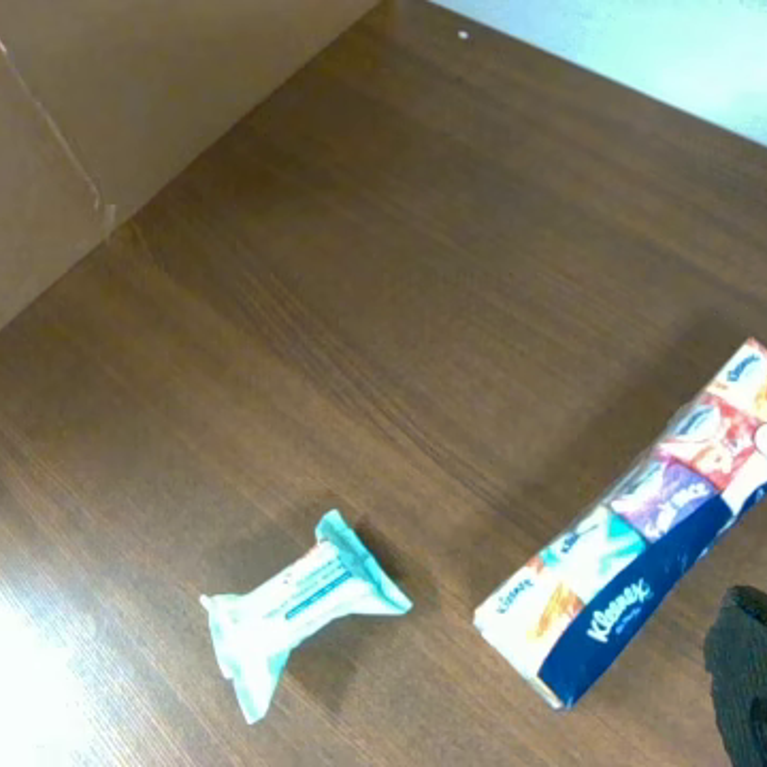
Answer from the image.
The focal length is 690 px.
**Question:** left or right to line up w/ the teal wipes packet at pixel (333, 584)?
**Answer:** left

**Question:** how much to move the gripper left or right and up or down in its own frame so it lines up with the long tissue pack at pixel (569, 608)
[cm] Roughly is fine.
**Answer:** right by 11 and down by 22

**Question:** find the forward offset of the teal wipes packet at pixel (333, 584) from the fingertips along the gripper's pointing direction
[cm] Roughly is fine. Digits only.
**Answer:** 27

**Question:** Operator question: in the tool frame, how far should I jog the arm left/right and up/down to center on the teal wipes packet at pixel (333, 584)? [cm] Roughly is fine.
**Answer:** left by 3 and down by 23

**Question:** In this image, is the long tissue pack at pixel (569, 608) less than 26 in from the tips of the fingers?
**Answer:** Yes

